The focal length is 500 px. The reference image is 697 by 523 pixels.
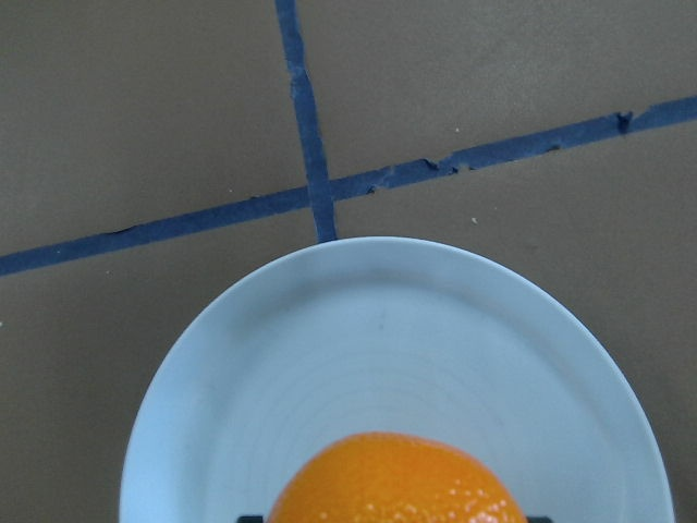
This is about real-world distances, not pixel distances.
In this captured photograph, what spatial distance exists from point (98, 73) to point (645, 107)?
0.255 m

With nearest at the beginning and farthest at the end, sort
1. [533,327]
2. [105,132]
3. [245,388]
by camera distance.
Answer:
[533,327] < [245,388] < [105,132]

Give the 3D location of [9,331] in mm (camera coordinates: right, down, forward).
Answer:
(-158, 33, 233)

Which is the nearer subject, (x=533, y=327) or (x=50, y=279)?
(x=533, y=327)

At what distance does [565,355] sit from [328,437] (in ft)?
0.306

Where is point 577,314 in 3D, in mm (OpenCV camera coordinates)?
(86, 21, 191)

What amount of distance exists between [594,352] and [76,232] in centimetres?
22.6

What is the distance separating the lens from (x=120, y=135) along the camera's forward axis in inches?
9.64

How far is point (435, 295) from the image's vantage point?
0.641ft

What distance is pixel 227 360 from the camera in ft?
0.671

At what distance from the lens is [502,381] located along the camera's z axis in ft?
0.616

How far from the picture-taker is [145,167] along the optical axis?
9.39 inches

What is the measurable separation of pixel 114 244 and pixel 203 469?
0.355 feet

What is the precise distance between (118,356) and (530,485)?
0.176 meters

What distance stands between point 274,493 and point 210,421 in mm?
38

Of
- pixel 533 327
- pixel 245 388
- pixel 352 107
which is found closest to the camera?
pixel 533 327

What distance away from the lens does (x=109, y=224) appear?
0.236m

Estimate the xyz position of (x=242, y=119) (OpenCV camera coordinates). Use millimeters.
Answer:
(-50, -65, 234)

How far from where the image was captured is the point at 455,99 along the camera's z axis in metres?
0.218

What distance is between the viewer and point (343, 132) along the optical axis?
0.735ft

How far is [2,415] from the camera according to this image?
22.5cm

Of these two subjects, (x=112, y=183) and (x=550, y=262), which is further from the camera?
(x=112, y=183)
